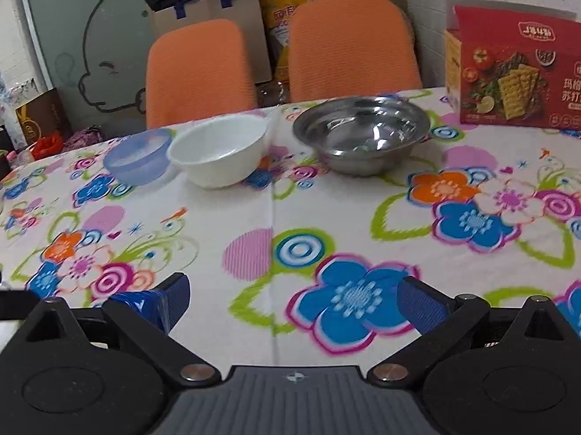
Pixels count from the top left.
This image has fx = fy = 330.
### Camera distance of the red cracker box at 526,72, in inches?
12.5 in.

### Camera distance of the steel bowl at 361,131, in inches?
14.4 in.

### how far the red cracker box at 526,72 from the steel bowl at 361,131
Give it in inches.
9.2 in.

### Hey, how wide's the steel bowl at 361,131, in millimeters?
128 mm.

